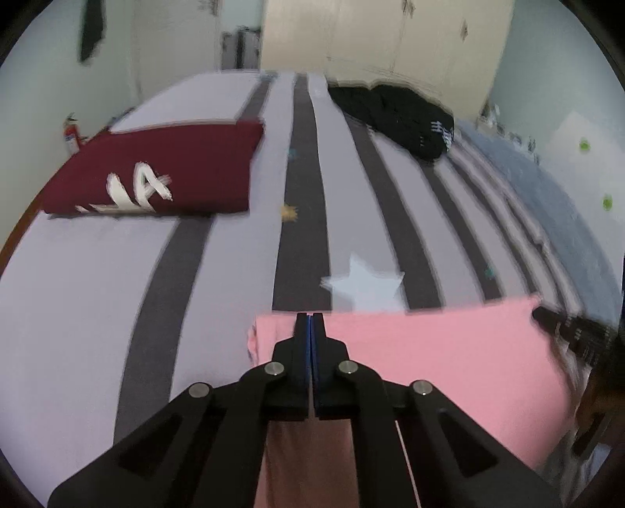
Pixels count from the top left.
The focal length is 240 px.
Input: Going by depth from the camera, is the folded maroon garment seen at <156, 176> the nearer one relative to the surface at <299, 298>? Reply YES or NO.
Output: NO
Input: For this photo, is the pink garment seen at <430, 352> or the surface at <281, 243> closer to the camera?
Output: It looks like the pink garment seen at <430, 352> is nearer.
Input: In terms of depth, which comes first from the camera: the surface at <256, 288> or the surface at <453, 87>?
Output: The surface at <256, 288> is nearer the lens.
Input: What depth does the camera see the surface at <188, 176> at? A rough figure will do.
Output: About 210 millimeters.
